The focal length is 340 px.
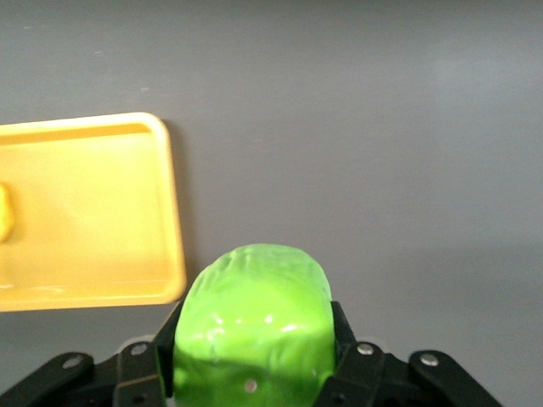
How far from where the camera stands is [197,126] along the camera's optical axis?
0.458m

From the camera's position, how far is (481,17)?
0.416 metres

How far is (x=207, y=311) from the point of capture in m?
0.116

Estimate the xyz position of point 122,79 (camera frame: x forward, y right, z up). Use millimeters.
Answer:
(456, -203, 170)

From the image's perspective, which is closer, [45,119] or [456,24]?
[456,24]

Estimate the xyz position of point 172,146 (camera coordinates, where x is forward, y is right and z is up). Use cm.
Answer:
(46.4, -13.6, 7.8)

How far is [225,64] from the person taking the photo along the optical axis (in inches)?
17.50

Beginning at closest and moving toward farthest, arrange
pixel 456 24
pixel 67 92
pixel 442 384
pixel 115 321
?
pixel 442 384 < pixel 456 24 < pixel 67 92 < pixel 115 321

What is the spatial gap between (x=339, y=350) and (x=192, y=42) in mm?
440

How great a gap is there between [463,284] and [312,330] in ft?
1.444

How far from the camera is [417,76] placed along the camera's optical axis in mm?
431

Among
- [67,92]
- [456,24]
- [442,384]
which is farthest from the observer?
[67,92]

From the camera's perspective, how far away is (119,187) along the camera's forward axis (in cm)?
47.6

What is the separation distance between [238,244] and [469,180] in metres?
0.327

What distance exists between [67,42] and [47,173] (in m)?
0.183

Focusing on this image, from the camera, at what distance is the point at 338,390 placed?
86 millimetres

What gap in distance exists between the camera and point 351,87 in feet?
1.438

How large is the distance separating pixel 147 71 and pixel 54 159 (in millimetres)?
186

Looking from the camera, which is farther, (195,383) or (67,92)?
(67,92)

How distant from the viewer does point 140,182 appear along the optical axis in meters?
0.473

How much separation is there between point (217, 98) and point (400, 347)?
0.438m

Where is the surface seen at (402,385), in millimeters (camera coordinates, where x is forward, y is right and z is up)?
(101, 40, -56)
